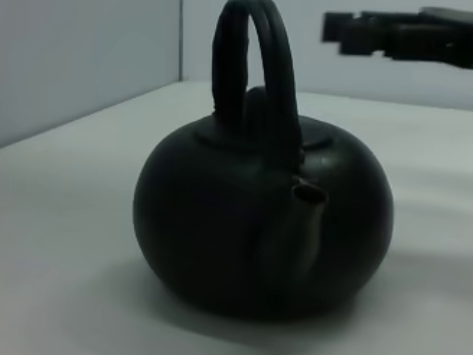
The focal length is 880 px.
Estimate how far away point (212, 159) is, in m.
0.41
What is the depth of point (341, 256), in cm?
40.4
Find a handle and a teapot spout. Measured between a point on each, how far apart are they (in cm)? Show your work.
Handle: pixel (245, 6), depth ≈ 41.3 cm
Teapot spout: pixel (290, 241), depth ≈ 37.7 cm
Gap across the image ≈ 10.8 cm
Depth gap = 41.3 - 37.7 = 3.6 cm
Distance = √(gap across the image² + depth gap²) = √(10.8² + 3.6²) = 11.4 cm
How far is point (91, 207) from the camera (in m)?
0.60
